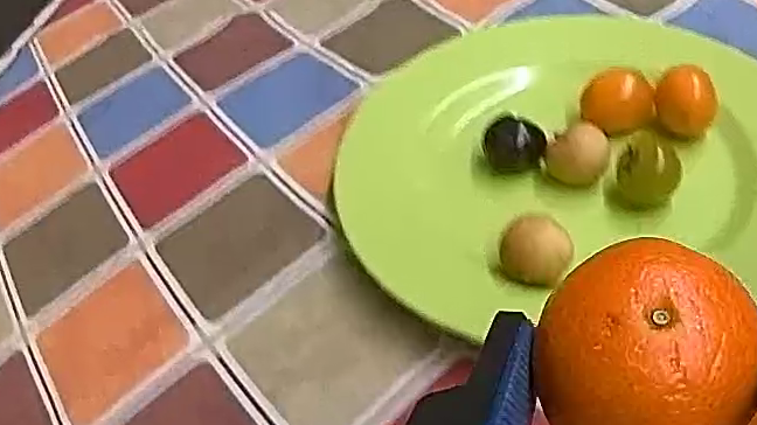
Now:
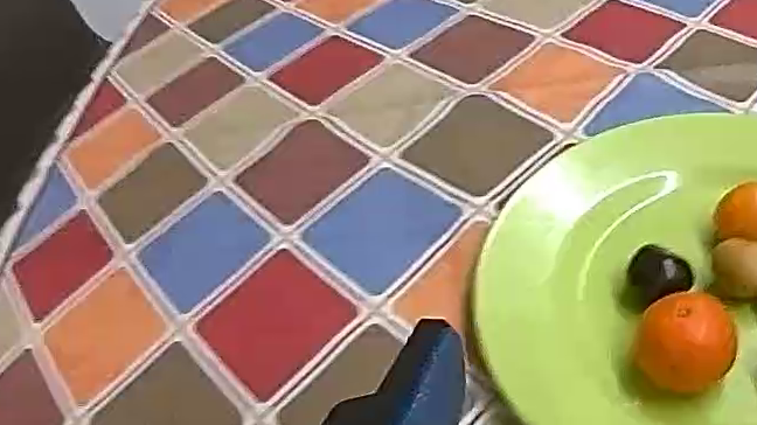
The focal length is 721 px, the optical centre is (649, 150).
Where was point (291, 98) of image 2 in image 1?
out of view
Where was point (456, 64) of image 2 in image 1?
out of view
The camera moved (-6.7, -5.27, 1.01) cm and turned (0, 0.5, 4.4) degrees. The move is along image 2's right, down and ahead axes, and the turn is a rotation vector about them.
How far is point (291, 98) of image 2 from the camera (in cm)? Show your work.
In image 1: out of view, so can't triangulate
Depth ≈ 43.0 cm
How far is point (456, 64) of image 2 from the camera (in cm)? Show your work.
In image 1: out of view, so can't triangulate
Depth ≈ 45.8 cm
